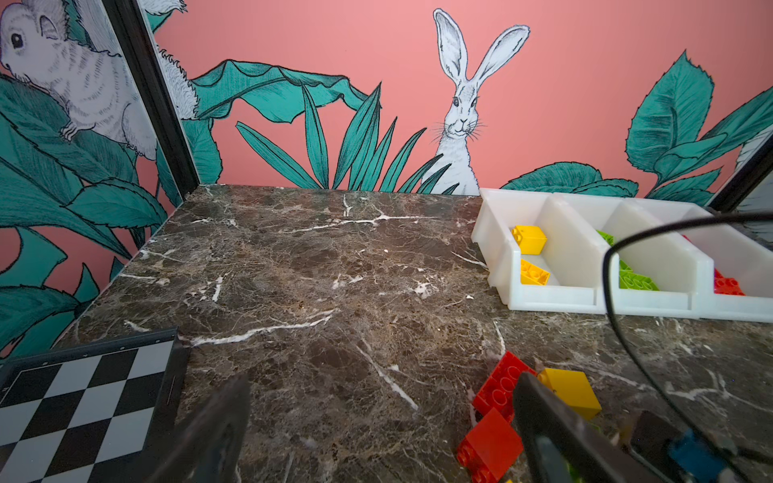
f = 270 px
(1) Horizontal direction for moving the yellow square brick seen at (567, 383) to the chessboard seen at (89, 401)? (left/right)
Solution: left
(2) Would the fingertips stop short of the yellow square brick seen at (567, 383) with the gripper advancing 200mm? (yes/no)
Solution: no
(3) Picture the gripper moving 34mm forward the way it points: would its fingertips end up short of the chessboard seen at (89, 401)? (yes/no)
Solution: yes
